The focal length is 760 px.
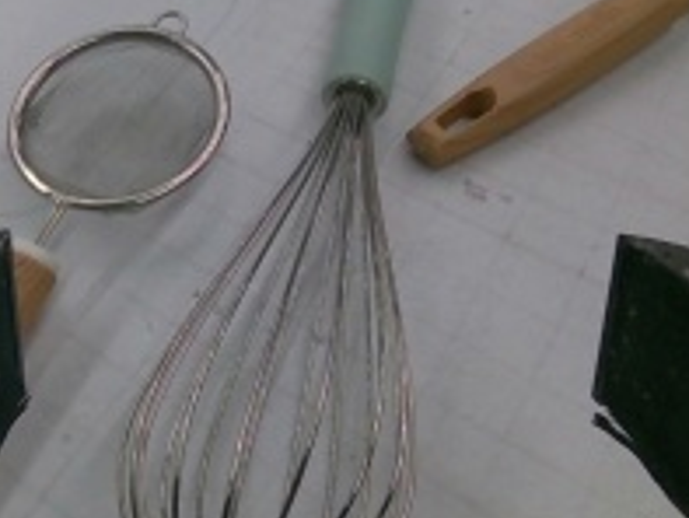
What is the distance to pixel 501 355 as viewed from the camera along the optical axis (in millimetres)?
222

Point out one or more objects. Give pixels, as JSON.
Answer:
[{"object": "wires", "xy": [288, 425]}]

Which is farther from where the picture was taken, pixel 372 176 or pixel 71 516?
pixel 372 176

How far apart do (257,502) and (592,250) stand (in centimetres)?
12.7

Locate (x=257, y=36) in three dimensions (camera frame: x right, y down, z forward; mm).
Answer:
(-33, -83, 279)

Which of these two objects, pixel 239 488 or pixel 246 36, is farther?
pixel 246 36

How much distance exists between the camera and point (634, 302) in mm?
103

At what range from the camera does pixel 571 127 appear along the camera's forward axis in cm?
26.8

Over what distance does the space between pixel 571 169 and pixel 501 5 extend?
7.9 centimetres

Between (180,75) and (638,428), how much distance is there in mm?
210

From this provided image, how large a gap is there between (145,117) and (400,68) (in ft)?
0.306

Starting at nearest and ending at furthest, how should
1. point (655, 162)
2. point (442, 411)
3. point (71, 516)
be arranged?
point (71, 516) → point (442, 411) → point (655, 162)

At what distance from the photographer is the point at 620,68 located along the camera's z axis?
0.285 meters

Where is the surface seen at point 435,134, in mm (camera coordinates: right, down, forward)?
(28, -39, 245)

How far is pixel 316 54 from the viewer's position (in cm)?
27.7

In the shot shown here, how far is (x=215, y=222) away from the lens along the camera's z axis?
9.29 inches

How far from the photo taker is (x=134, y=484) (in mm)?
193

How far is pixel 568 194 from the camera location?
9.99 inches
